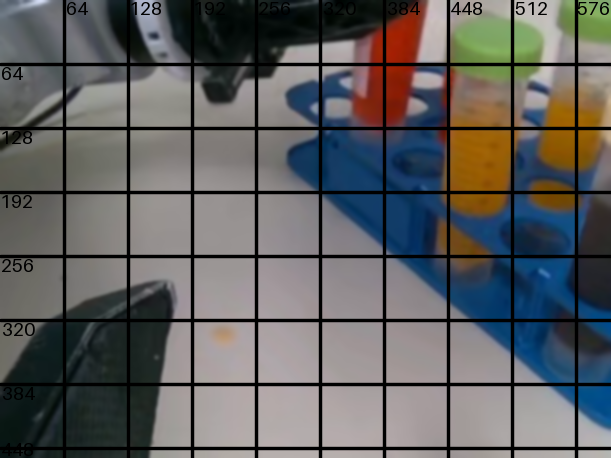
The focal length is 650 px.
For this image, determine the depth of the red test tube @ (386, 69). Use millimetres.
307 millimeters
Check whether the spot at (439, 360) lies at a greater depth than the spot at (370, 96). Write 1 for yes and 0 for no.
0
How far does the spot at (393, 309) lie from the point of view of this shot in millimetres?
290 millimeters
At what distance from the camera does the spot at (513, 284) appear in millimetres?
273 millimeters
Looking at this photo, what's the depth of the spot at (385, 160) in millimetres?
307 millimeters
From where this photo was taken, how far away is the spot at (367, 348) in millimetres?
271 millimeters
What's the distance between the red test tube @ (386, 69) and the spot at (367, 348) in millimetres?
130 millimeters
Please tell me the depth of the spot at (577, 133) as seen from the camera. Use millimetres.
288 millimeters
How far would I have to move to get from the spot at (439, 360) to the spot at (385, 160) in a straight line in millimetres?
98 millimeters
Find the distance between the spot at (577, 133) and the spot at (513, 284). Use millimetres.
76 millimeters
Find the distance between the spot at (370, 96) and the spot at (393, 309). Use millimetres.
104 millimeters
